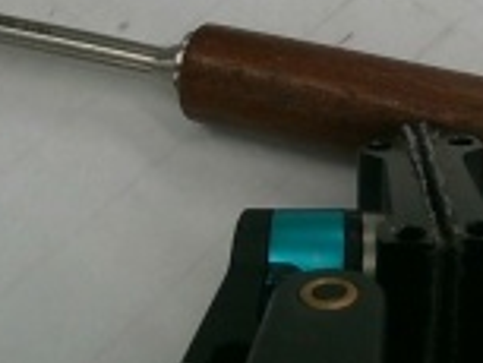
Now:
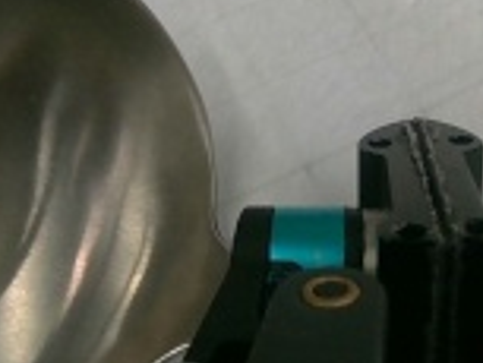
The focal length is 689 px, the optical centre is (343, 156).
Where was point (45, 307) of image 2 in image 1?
out of view
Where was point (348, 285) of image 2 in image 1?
on the gripper
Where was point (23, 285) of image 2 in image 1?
out of view
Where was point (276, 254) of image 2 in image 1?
on the gripper
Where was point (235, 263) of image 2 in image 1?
on the gripper
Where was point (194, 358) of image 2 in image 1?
on the gripper
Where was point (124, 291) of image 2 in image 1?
out of view
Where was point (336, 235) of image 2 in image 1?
on the gripper
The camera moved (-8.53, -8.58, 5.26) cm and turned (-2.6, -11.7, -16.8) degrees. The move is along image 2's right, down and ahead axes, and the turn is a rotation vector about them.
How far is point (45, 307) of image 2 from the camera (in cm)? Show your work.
Same point in image 1: out of view, so can't triangulate
Estimated depth ≈ 9.6 cm
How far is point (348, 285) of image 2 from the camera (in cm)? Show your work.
Same point in image 1: it moves with the camera, so can't triangulate
Estimated depth ≈ 6.9 cm
